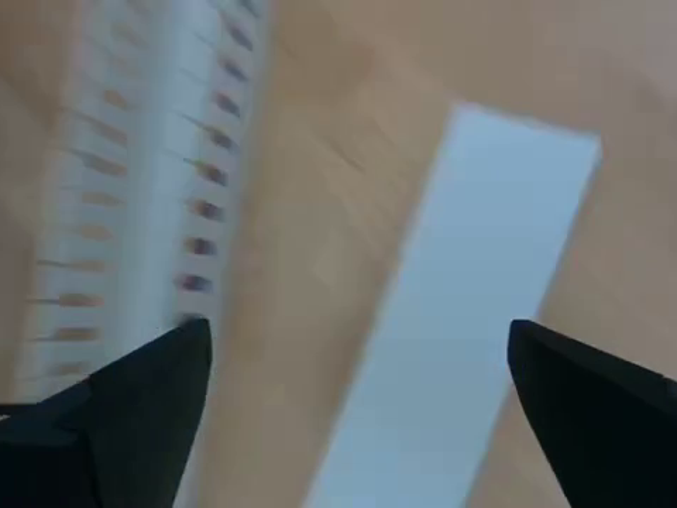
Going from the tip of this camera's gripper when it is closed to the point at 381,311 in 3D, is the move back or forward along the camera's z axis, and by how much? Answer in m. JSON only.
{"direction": "forward", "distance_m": 0.079}

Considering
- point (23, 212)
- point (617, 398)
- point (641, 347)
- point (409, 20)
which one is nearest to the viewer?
point (617, 398)

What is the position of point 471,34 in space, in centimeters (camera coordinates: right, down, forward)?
(5.3, -8.8, 18.8)

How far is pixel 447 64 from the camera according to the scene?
0.190m

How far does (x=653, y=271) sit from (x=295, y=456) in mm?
156

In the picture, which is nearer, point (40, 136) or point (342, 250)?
point (342, 250)

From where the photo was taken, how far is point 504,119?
7.15 inches

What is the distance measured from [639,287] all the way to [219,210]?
0.168 m

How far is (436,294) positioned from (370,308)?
2.7 centimetres

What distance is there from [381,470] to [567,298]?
97 mm

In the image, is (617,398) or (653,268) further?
(653,268)

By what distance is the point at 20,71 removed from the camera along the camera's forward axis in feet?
0.783

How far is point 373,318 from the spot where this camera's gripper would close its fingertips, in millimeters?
80

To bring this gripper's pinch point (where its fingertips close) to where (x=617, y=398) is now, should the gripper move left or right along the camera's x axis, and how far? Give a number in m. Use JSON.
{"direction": "right", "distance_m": 0.039}

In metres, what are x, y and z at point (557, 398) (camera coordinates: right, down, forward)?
(0.040, 0.027, 0.087)

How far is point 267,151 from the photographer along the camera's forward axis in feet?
0.677

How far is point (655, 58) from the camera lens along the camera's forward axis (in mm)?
174

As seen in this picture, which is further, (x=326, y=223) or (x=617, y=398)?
(x=326, y=223)

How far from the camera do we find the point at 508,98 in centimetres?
18.3

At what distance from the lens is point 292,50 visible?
207mm

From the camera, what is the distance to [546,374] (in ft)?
0.296

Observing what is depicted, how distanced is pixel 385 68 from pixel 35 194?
18.8cm

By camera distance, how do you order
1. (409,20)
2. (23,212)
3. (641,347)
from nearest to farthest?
1. (641,347)
2. (409,20)
3. (23,212)

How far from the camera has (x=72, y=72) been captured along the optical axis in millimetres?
230

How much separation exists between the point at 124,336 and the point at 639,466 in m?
0.209

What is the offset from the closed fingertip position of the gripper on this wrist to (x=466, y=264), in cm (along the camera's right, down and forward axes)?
(4.5, -1.5, 6.9)

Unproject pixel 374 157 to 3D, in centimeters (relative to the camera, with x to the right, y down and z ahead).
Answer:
(1.5, -4.1, 19.5)
